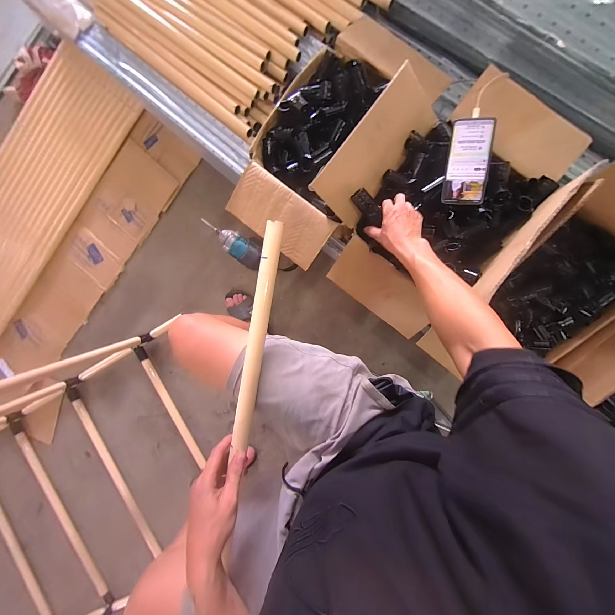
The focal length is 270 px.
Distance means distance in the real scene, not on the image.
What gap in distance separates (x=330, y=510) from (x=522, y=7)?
3.375 feet

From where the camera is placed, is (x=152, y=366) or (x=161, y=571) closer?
(x=161, y=571)

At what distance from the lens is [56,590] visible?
1069 mm

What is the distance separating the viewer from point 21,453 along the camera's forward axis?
1067 millimetres

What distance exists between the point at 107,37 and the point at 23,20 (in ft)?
2.366

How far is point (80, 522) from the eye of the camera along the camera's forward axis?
1.074 m

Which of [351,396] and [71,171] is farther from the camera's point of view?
[71,171]

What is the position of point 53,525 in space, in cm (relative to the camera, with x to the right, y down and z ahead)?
(-99.6, 85.8, 107.2)

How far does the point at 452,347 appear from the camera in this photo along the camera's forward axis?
37.7 cm

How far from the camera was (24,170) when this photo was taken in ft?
3.281

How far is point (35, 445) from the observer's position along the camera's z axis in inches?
41.14

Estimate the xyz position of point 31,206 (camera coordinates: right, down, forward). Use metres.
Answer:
(-1.033, -0.376, 1.021)

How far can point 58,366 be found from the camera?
2.115ft

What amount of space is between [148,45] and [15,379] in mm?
940

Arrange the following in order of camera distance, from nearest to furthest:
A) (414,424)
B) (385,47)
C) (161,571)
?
1. (414,424)
2. (161,571)
3. (385,47)

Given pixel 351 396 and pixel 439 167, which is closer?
pixel 351 396

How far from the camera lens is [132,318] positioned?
3.290 ft

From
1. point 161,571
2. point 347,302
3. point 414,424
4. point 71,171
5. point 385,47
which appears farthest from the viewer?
point 71,171

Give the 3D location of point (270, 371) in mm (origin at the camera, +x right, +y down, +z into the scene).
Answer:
(-60, 104, 444)

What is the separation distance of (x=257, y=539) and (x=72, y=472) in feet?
3.416

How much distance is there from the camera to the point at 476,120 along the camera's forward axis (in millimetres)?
527

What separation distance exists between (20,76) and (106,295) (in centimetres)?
87.6

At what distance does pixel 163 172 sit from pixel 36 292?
660mm
